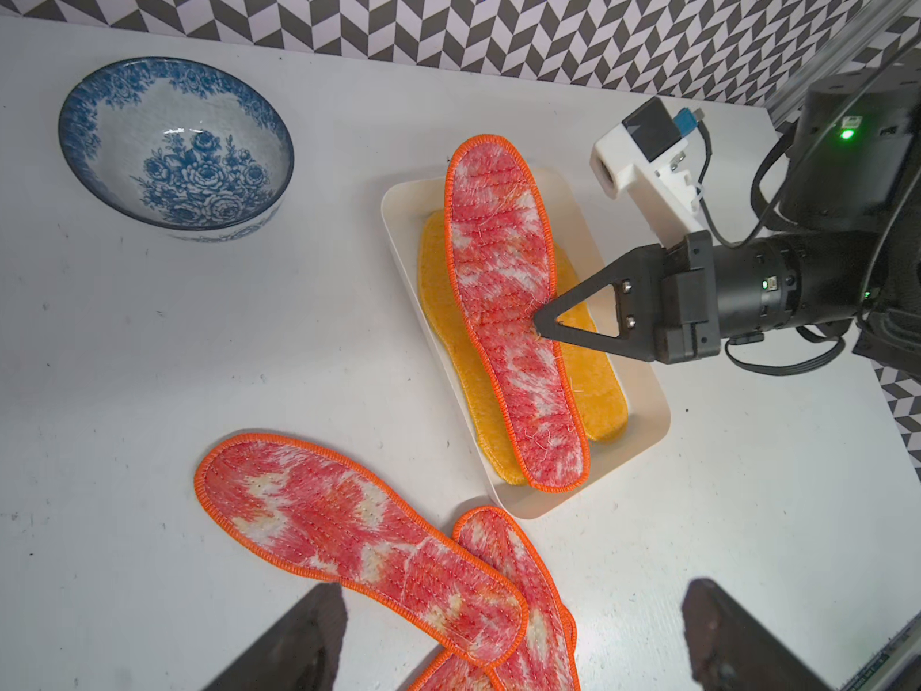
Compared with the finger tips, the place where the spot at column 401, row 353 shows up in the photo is higher.
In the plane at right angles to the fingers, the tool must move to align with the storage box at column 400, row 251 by 0.080 m to the left and 0.014 m up.
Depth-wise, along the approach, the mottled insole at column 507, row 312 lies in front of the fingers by 0.210 m.
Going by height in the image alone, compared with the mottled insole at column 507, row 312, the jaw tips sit lower.
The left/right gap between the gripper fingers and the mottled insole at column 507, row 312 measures 0.015 m to the right.
